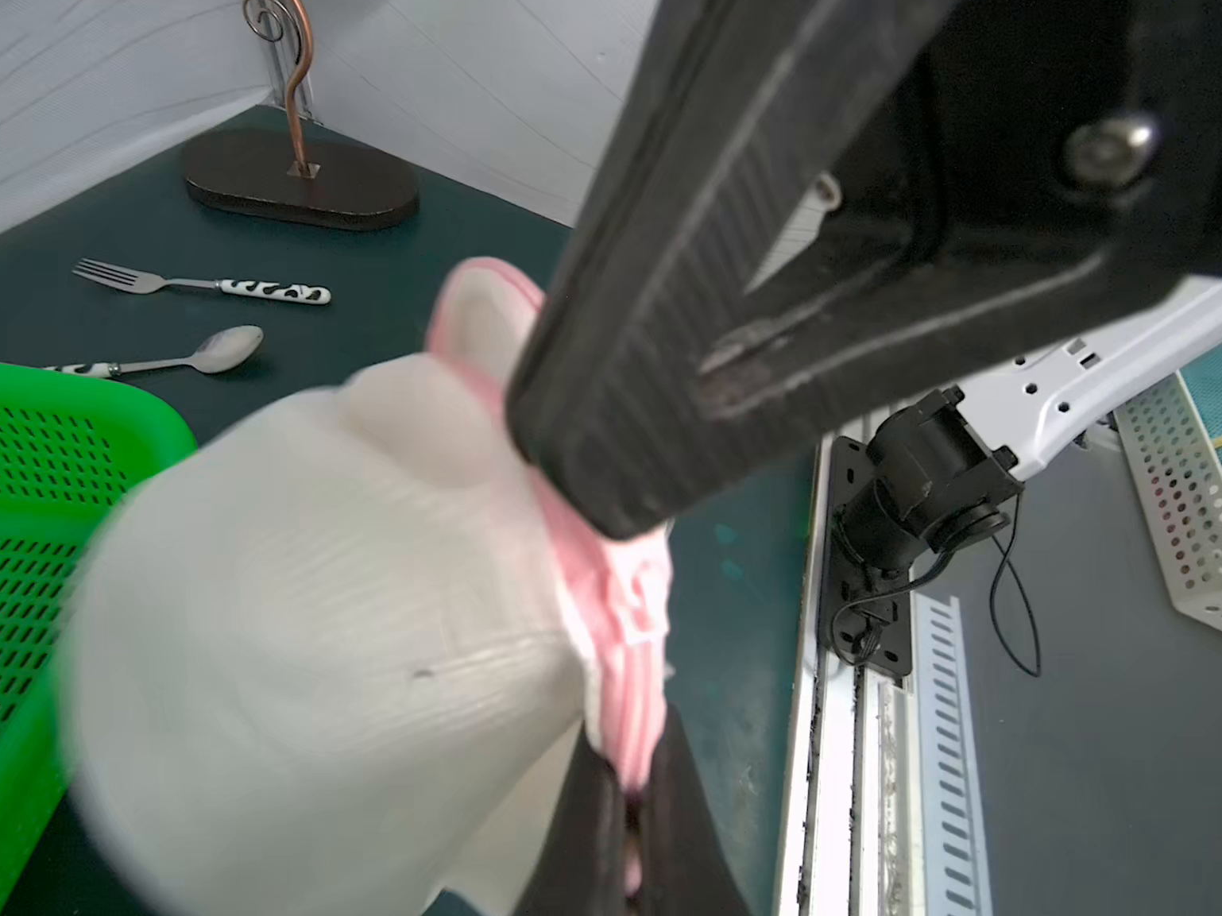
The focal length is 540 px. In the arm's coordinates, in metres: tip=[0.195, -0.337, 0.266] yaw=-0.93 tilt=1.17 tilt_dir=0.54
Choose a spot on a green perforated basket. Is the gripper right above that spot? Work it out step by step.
Green perforated basket: pixel (15, 451)
Where the gripper would land: (634, 732)
Error right in the image ≈ -0.302 m
Error up in the image ≈ 0.157 m
Image right, in the arm's axes = (cos(yaw), sin(yaw)) = (cos(-0.93), sin(-0.93)) = (0.598, -0.802)
Image up, in the arm's axes = (-sin(yaw), cos(yaw)) = (0.802, 0.598)
Move = error right · image right + error up · image up = -0.302 · (0.598, -0.802) + 0.157 · (0.802, 0.598) = (-0.055, 0.336) m
Target = tip + move = (0.195, -0.337) + (-0.055, 0.336) = (0.140, -0.001) m
Distance to move = √((-0.055)² + 0.336²) = 0.340 m
Lined up (within 0.02 m)? 0.340 ≥ 0.02, so no
